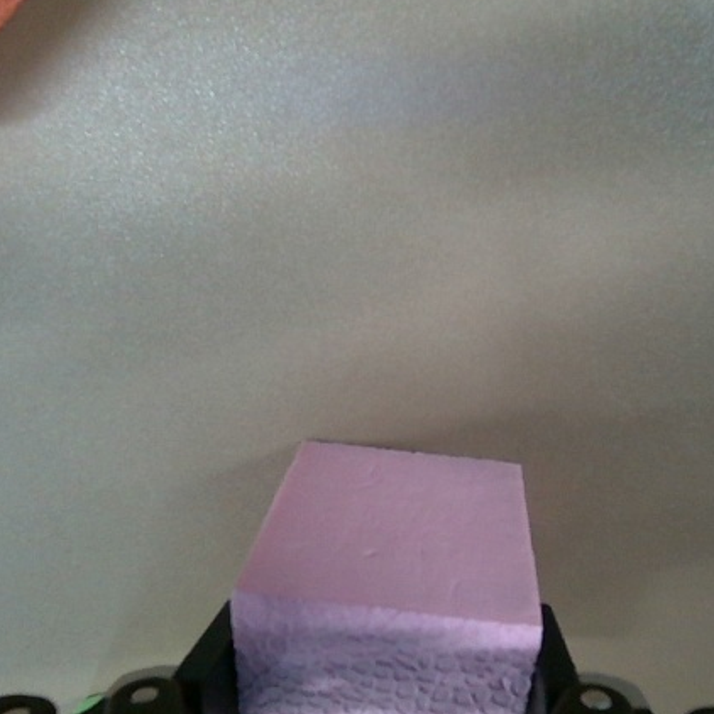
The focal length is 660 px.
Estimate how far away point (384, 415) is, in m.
0.174
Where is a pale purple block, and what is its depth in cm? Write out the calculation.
Location: (386, 596)
Edge pixels: (234, 623), (540, 623)
Span in the image = 540 − 234 = 306 px
Actual span ≈ 6.0 cm
Depth = focal length × actual span ÷ span in the image = 660 × 6.0 ÷ 306 = 12.9 cm
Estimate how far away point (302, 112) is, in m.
0.144
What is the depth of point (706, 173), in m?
0.143
